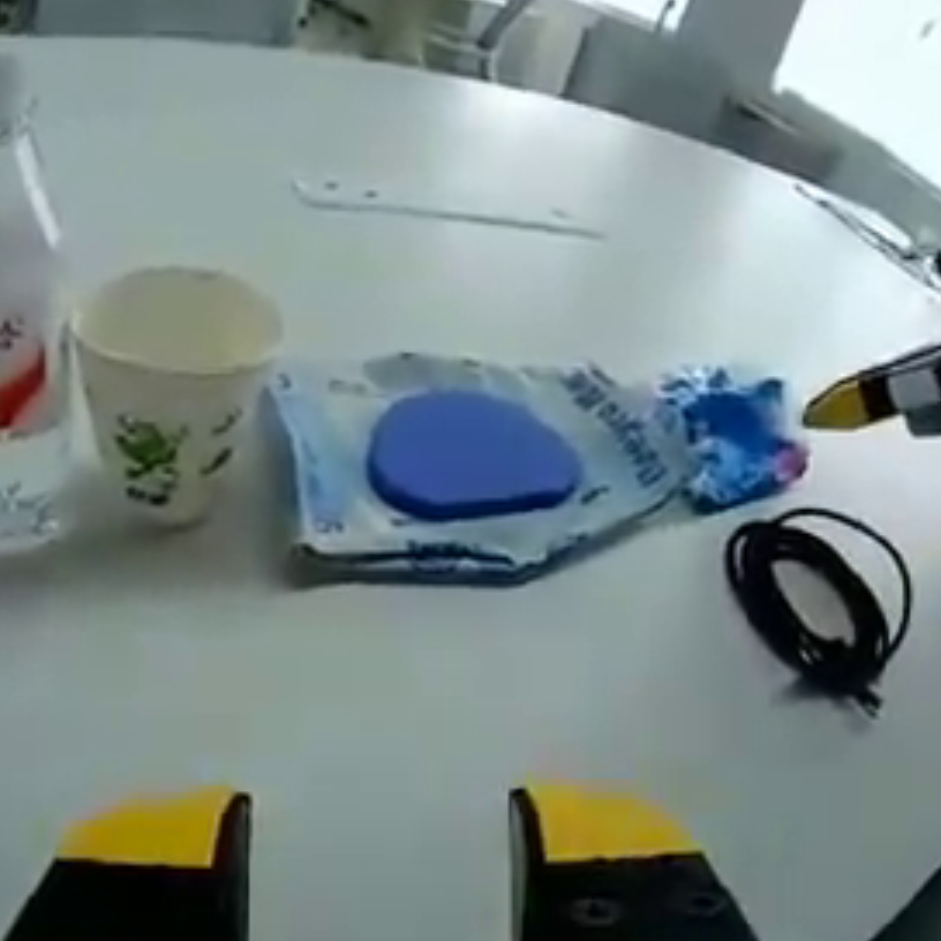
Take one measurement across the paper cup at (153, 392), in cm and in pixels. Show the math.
Real span ≈ 8.6 cm
Endpoints: (118, 488), (199, 271)
Span in pixels = √((199 - 118)² + (488 - 271)²) = 232 px
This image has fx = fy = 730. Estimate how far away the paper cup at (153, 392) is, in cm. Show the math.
Depth = focal length × real span / span in pixels = 730 × 8.6 / 232 = 27.1 cm
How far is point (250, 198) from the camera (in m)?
0.511
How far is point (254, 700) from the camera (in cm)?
23.1
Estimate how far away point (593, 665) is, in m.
0.275
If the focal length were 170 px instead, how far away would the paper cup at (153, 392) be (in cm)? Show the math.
Depth = focal length × real span / span in pixels = 170 × 8.6 / 232 = 6.3 cm
